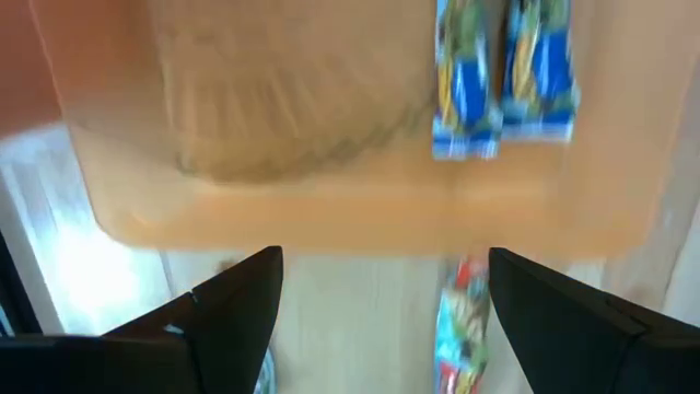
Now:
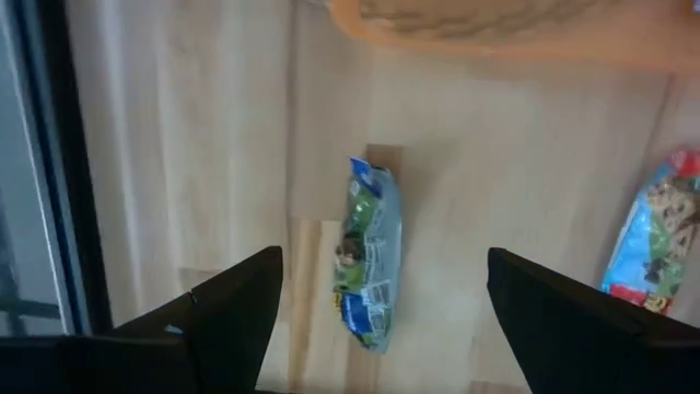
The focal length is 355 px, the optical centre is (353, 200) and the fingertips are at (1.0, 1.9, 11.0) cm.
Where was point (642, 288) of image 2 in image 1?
[457, 365]
